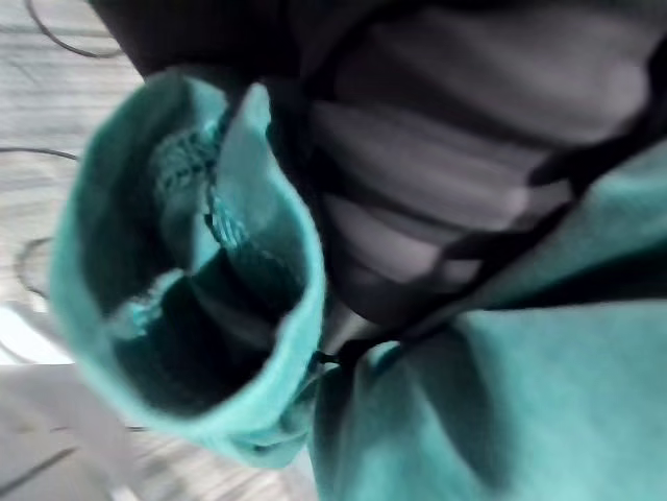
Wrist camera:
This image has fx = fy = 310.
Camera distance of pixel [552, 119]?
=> 6.5 cm
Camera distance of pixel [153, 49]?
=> 7.6 cm
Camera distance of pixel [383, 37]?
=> 6.7 cm
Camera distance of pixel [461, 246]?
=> 6.6 cm
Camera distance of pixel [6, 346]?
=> 42.9 cm
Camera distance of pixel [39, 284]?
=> 45.8 cm
